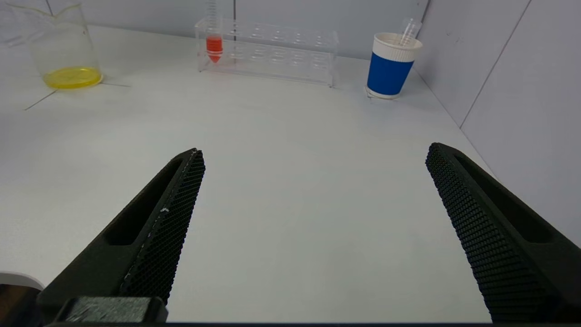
The blue-sleeved white paper cup is approximately 6.3cm in width.
The longest measurement of the blue-sleeved white paper cup is around 11.1cm.
The camera is separated from the blue-sleeved white paper cup by 45.4cm.
